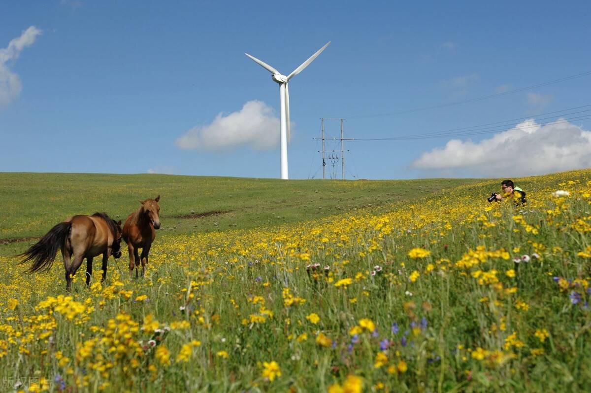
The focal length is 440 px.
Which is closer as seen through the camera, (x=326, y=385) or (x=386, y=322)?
(x=326, y=385)

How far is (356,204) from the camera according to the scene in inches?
1825

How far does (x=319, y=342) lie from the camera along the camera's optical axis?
340 centimetres

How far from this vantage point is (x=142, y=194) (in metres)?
59.3

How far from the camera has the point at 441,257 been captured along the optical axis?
5.97m

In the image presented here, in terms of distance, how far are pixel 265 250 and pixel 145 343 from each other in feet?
17.6

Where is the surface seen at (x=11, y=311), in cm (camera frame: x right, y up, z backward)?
(-603, -245, -932)

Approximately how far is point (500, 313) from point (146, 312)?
463 centimetres

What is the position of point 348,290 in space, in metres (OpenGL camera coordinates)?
(0.64, -1.13, -5.29)

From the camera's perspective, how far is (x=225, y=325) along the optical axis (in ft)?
16.6

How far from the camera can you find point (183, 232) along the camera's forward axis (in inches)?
1460

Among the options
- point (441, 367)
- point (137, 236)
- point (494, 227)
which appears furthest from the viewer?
point (137, 236)

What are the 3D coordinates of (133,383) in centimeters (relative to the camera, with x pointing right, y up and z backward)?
(-127, -146, -342)

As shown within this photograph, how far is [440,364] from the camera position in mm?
3395

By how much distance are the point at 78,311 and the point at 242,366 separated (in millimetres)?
1467

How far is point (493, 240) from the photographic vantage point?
6164 mm

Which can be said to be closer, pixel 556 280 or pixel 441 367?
pixel 441 367

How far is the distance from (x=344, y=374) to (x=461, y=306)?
146cm

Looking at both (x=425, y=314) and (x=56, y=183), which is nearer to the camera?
(x=425, y=314)

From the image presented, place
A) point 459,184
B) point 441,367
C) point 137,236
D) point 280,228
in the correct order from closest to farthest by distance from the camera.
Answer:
1. point 441,367
2. point 137,236
3. point 280,228
4. point 459,184

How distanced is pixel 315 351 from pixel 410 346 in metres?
0.83

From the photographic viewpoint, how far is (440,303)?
4438 millimetres

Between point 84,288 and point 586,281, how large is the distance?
9963mm
